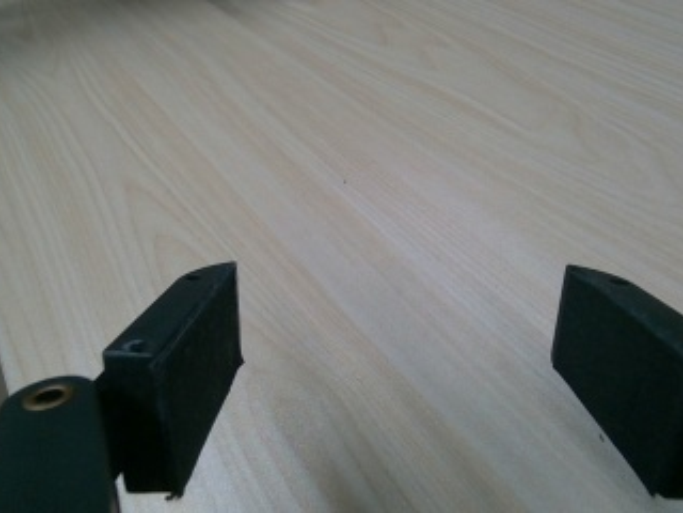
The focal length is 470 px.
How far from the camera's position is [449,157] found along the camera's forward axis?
0.673 ft

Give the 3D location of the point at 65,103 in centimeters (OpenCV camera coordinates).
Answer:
(-16.2, -9.0, 27.4)

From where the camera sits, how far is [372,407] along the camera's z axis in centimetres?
13.9

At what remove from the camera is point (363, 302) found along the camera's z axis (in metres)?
0.163

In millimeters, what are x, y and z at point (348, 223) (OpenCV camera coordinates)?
(3, -13, 188)

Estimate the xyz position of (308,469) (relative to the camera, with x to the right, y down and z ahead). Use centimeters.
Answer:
(-0.9, 6.0, 13.0)

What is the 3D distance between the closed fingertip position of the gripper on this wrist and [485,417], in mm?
54

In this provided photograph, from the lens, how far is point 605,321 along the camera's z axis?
0.083 metres

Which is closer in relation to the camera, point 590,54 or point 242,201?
point 242,201

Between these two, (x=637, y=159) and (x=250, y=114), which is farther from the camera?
(x=250, y=114)

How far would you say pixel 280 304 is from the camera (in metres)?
0.166

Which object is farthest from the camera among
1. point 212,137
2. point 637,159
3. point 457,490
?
point 212,137

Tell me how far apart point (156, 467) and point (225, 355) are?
25mm

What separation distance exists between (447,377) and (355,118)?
14.1 centimetres

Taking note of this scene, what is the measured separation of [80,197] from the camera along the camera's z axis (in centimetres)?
21.8

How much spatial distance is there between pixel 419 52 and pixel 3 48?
29.7 cm

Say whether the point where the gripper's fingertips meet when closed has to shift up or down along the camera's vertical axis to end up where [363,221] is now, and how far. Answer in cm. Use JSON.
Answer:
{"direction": "up", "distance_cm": 2.1}

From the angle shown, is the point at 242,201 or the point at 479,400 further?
the point at 242,201

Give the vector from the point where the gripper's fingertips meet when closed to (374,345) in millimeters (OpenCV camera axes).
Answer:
(0, 23, 40)

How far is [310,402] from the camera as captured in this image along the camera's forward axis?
14.2 cm

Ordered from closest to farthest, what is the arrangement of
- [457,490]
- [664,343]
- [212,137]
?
[664,343]
[457,490]
[212,137]

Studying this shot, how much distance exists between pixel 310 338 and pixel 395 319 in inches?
1.16

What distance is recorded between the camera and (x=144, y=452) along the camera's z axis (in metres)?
0.068

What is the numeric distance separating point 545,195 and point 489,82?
86 mm

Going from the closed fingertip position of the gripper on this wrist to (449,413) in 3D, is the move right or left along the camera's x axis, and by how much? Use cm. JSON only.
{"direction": "right", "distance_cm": 2.0}

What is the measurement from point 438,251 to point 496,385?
0.055 m

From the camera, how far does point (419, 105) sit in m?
0.232
